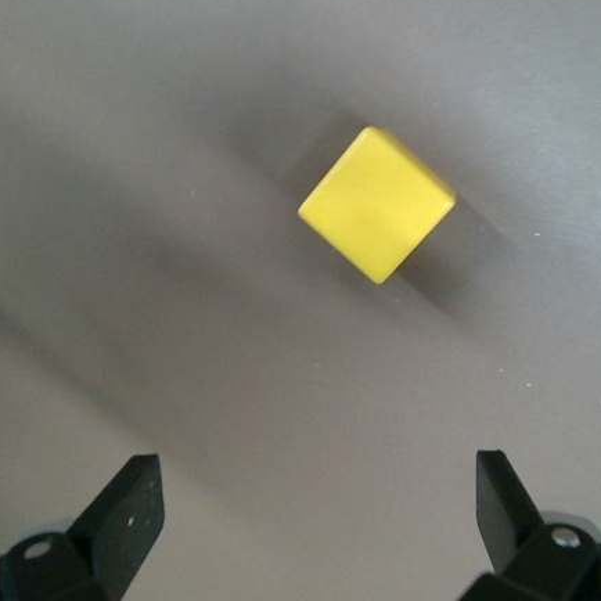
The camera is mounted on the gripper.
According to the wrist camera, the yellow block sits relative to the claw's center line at 0.081 m up.
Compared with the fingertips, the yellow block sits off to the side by 0.021 m to the right.
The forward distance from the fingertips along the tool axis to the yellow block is 0.080 m.
